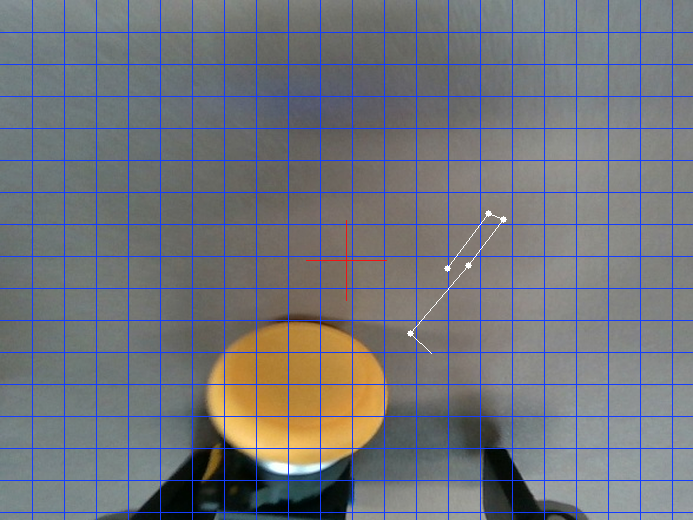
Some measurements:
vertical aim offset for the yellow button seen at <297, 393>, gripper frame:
0.05 m up
